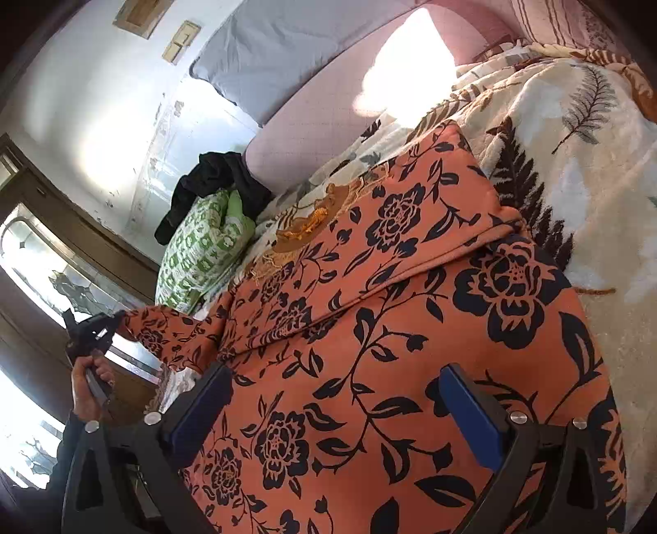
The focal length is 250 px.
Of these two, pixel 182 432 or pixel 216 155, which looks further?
pixel 216 155

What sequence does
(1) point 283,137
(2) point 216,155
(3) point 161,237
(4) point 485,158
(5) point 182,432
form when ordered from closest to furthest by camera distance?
(5) point 182,432 < (4) point 485,158 < (1) point 283,137 < (2) point 216,155 < (3) point 161,237

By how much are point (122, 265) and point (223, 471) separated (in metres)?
1.309

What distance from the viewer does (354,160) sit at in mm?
399

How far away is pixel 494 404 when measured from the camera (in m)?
0.072

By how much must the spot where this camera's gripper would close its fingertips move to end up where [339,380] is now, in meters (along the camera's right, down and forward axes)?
(0.003, 0.029, 0.044)

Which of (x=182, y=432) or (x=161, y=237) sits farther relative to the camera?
(x=161, y=237)

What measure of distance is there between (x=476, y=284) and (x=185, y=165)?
1084mm

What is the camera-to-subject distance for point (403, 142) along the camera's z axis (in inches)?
12.88

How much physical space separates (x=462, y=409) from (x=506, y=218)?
117mm

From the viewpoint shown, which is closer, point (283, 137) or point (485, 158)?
point (485, 158)

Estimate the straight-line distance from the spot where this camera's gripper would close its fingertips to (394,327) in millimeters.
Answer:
51

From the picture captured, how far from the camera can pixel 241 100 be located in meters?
0.513

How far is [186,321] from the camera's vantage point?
39.9cm

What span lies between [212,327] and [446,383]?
409mm

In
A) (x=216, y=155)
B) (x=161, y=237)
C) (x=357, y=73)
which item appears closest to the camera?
(x=357, y=73)

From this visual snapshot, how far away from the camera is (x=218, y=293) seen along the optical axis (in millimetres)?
591

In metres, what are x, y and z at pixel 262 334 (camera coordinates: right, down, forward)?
(-0.081, 0.052, 0.278)

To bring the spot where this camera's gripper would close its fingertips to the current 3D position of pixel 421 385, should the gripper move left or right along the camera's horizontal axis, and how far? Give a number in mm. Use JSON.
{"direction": "right", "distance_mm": 48}

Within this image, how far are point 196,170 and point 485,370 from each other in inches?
31.07

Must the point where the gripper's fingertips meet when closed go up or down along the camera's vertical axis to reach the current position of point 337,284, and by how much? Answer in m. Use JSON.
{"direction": "up", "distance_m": 0.041}

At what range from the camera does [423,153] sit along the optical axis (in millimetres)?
230

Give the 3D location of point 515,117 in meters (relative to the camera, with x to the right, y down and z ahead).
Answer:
(0.183, -0.172, 0.157)

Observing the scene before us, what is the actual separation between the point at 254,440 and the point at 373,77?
1.958 ft

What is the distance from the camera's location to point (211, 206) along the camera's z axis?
0.578m

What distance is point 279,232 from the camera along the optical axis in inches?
16.65

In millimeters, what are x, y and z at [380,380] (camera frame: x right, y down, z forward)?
(30, 58, 150)
